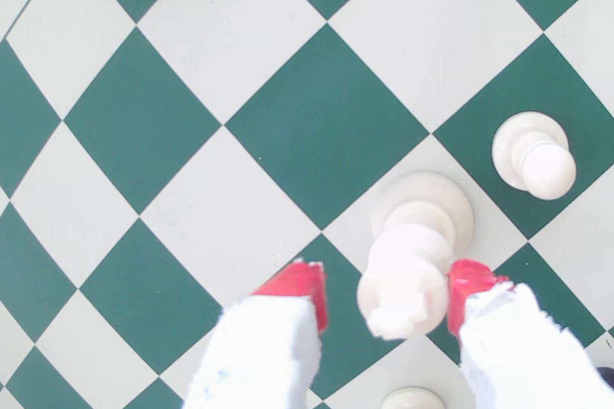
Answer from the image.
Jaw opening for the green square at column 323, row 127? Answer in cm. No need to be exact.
Approximately 4 cm.
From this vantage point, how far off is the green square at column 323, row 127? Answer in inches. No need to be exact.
It's 6 in away.
